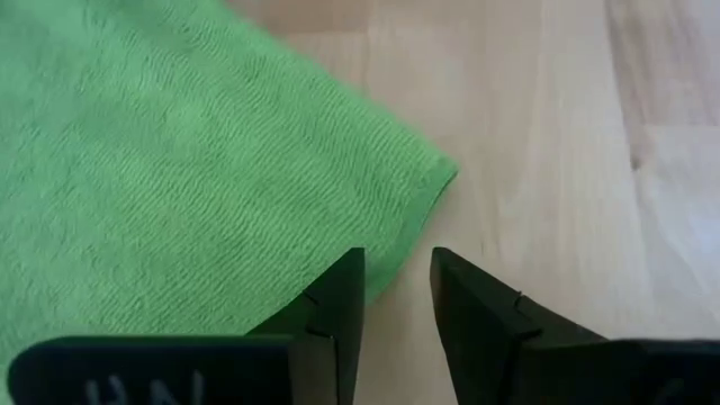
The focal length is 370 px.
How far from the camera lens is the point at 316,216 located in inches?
4.96

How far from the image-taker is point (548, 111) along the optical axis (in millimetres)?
133

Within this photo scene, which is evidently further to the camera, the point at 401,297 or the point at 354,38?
the point at 354,38

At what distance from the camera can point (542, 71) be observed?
13.7cm

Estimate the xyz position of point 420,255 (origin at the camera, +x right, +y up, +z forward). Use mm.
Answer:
(19, -17, 122)

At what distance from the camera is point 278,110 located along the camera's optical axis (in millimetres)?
138

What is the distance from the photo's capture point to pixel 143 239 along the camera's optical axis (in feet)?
0.421

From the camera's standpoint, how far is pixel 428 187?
0.123 meters

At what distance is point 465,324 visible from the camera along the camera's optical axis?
0.257 feet

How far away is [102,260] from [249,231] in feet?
0.173

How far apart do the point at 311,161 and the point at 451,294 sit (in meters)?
0.071

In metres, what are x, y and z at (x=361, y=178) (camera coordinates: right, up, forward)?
(0.000, 0.010, 0.127)

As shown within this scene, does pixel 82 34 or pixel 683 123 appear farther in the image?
pixel 82 34

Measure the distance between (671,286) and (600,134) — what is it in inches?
2.16

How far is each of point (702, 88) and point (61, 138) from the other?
242 mm

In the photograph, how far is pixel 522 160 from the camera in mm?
129

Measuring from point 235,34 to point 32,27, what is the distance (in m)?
0.089

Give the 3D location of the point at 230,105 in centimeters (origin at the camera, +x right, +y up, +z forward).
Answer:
(-5.1, 3.9, 14.0)

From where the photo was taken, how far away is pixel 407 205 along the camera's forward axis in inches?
4.83

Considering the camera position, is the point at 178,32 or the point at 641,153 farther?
the point at 178,32

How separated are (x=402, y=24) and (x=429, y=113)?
0.137ft
